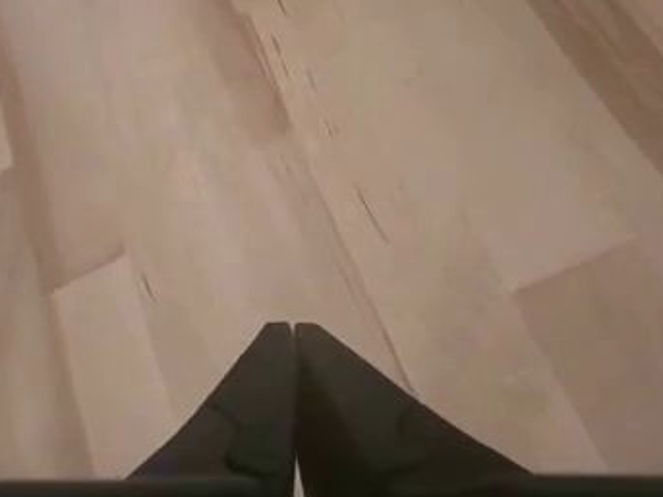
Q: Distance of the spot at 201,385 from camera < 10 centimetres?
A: No.
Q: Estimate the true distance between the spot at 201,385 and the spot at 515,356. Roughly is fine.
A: 12 centimetres.
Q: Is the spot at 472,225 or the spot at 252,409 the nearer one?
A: The spot at 252,409.
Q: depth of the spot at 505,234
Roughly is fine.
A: 25 centimetres.
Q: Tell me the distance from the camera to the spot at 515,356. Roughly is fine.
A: 23 centimetres.
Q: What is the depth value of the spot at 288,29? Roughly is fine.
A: 30 centimetres.
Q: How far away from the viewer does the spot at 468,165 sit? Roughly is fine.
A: 26 centimetres.
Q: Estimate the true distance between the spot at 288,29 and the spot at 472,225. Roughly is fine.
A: 13 centimetres.
